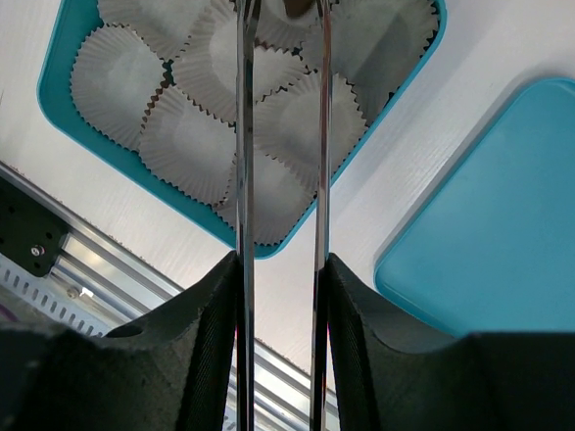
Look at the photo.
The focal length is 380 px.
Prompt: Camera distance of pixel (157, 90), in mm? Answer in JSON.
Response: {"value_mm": 243}

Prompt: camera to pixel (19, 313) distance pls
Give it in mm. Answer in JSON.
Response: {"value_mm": 399}

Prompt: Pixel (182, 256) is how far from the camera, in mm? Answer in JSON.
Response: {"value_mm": 330}

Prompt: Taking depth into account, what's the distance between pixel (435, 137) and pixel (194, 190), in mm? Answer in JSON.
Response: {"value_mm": 168}

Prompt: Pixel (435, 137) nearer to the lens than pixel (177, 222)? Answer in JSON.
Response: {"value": true}

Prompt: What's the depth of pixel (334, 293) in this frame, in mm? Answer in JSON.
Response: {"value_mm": 117}

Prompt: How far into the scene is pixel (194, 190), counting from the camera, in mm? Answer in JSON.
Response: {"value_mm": 273}

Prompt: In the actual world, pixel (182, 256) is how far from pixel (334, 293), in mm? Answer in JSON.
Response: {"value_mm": 237}

